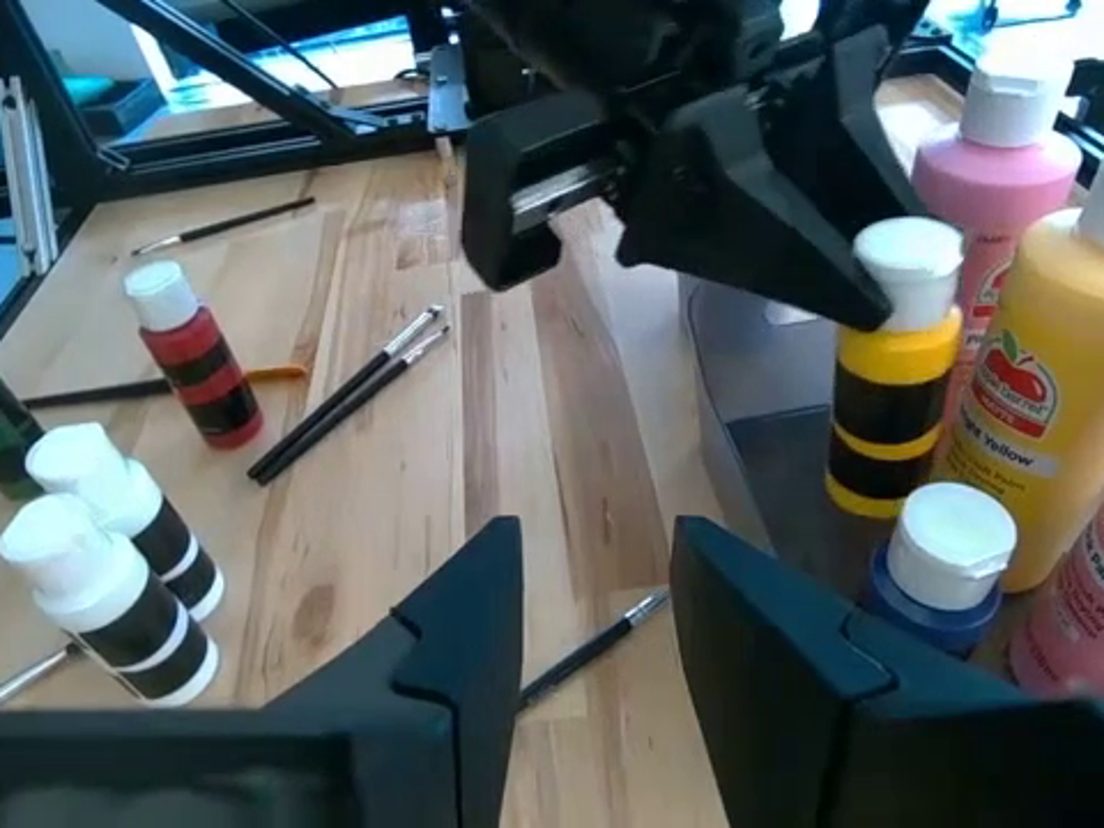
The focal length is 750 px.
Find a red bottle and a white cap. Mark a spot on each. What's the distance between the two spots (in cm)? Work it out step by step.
Red bottle: pixel (182, 336), depth ≈ 34.3 cm
White cap: pixel (953, 539), depth ≈ 18.2 cm
Gap across the image ≈ 27.4 cm
Depth gap = 34.3 − 18.2 = 16.1 cm
Straight-line distance = √(gap across the image² + depth gap²) = √(27.4² + 16.1²) = 31.8 cm
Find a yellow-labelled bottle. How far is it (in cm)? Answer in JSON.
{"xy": [893, 359], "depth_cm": 21.1}
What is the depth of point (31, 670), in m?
0.303
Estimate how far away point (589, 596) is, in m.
0.302
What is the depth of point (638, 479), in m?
0.343
